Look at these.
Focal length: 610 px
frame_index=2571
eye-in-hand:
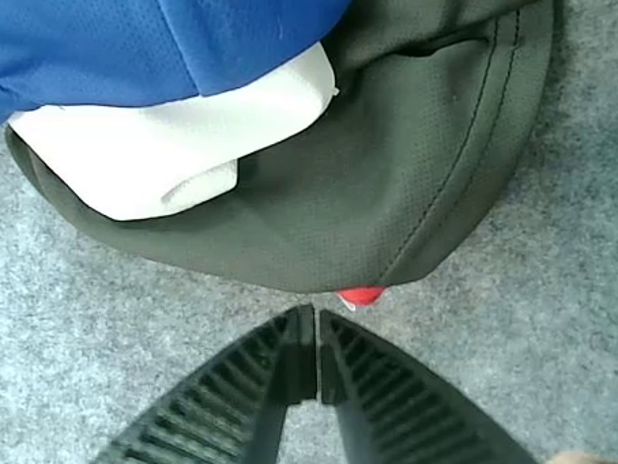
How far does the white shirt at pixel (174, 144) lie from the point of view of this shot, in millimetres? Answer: About 175 mm
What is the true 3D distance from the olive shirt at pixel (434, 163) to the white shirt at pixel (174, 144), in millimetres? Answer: About 73 mm
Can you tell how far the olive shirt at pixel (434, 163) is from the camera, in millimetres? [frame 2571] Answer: About 171 mm
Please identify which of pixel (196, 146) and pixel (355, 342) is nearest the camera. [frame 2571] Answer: Pixel (355, 342)
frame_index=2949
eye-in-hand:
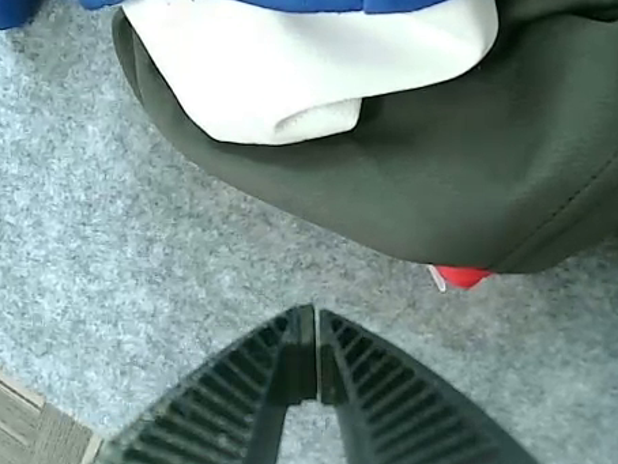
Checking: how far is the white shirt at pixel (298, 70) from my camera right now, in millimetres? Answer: About 151 mm
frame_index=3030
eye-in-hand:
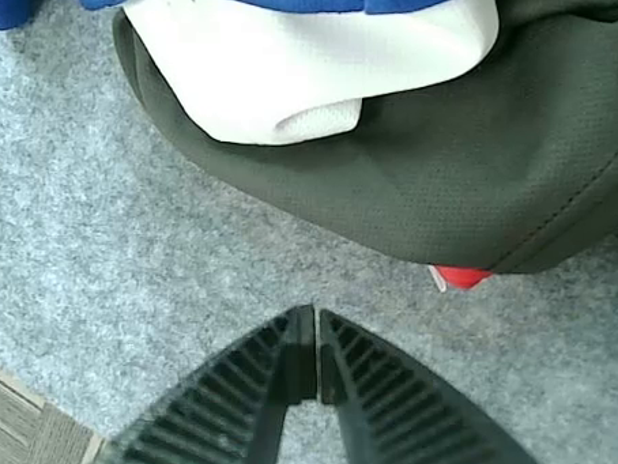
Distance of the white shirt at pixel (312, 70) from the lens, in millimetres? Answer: About 151 mm
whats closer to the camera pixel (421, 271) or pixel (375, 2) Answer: Pixel (375, 2)
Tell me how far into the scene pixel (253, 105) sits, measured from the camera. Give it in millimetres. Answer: About 158 mm
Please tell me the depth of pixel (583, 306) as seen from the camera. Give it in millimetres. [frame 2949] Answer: About 183 mm
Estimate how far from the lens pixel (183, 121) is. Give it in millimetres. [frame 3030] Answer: About 178 mm
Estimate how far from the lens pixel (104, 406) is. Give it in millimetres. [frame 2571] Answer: About 265 mm
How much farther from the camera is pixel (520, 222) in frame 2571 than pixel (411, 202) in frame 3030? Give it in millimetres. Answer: 41 mm
